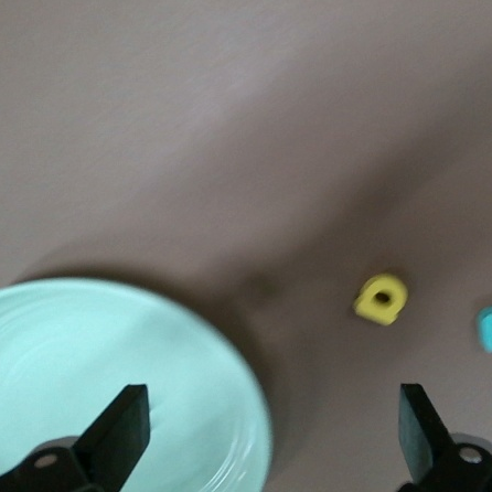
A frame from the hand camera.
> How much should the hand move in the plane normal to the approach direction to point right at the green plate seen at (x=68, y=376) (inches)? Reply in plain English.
The gripper should go 4.8 inches to the left and 1.0 inches down.
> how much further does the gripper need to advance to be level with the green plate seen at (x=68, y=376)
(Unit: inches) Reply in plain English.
Estimated 2.8 inches.
